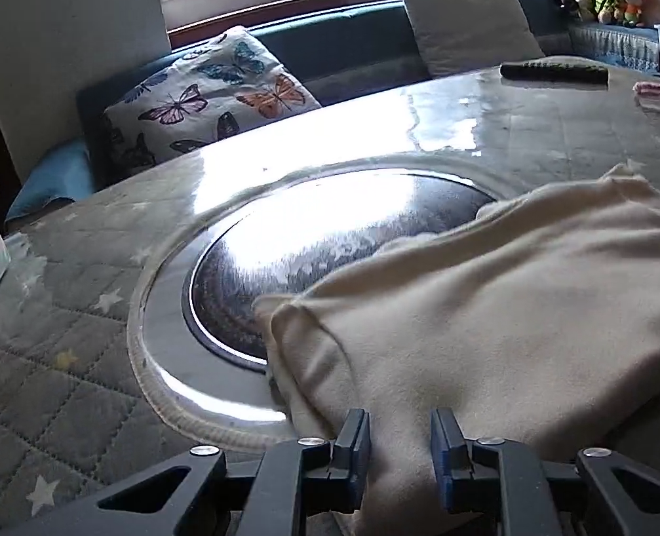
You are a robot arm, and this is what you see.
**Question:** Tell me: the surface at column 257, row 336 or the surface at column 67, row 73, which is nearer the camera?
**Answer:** the surface at column 257, row 336

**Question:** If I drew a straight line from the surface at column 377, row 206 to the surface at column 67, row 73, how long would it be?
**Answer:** roughly 181.5 centimeters

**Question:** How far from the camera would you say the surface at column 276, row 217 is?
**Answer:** Approximately 38.4 centimeters.

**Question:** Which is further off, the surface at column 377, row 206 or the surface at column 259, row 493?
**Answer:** That would be the surface at column 377, row 206.

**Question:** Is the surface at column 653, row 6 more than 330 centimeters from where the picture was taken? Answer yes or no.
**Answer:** no

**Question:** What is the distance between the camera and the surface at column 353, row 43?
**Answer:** Approximately 186.2 centimeters.

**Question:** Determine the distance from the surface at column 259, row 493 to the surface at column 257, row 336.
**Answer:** Roughly 19.4 centimeters.

